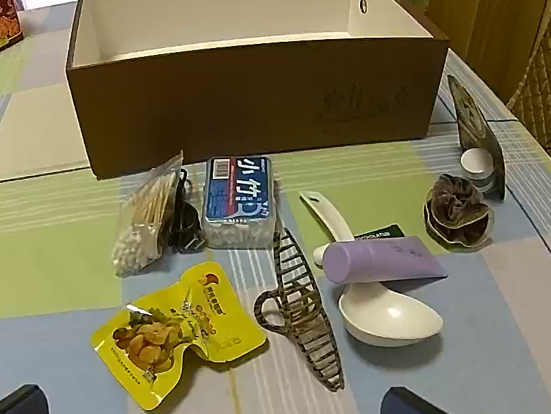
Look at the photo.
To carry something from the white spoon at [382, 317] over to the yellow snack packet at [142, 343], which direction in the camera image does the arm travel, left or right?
left
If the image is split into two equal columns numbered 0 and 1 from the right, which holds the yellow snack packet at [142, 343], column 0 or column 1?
column 1
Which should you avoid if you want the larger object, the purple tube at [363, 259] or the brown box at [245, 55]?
the purple tube
